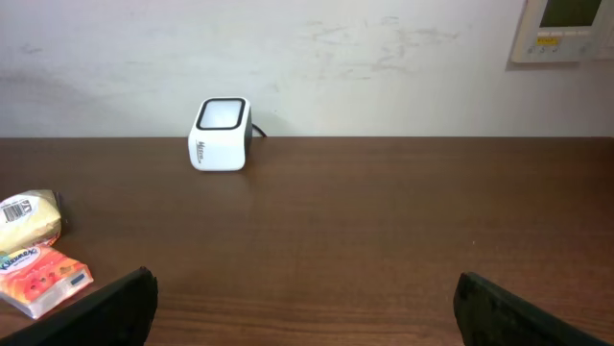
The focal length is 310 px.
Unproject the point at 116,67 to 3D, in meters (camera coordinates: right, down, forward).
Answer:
(-0.355, -0.196, 0.584)

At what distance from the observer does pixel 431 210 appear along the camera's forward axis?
1.327ft

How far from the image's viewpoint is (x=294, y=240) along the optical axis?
0.36 metres

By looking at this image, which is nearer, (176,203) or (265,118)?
(176,203)

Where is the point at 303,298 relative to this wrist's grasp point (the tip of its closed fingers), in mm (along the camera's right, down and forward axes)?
(0, 84, 197)

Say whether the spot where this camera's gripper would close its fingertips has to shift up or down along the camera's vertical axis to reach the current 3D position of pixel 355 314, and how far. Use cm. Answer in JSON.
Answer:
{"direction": "down", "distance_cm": 9.2}

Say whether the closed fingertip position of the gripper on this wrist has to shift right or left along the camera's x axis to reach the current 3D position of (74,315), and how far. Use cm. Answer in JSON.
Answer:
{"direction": "left", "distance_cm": 4.8}

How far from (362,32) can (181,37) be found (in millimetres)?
318

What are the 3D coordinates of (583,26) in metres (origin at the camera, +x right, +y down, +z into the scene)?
(0.450, -0.233, 0.497)

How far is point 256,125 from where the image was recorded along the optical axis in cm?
62.7

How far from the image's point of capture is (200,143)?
1.593 ft

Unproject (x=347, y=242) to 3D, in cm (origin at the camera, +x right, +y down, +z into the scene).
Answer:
(5.0, 8.1, 35.7)

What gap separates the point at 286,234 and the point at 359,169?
7.43 inches

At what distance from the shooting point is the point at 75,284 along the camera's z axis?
297 mm

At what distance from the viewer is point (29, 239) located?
327mm

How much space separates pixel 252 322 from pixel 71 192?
0.38 m

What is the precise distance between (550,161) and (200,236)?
1.841ft

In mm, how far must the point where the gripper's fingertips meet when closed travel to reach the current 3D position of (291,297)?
216

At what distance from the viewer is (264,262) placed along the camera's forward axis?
332 millimetres

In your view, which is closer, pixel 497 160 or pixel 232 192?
pixel 232 192

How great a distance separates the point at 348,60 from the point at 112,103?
0.47 m

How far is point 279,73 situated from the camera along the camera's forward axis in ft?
1.88

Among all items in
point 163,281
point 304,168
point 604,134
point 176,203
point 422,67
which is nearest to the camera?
point 163,281

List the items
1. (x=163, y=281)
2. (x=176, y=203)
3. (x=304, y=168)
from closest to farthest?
1. (x=163, y=281)
2. (x=176, y=203)
3. (x=304, y=168)

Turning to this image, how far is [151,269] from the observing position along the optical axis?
0.33 metres

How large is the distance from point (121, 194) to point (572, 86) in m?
0.78
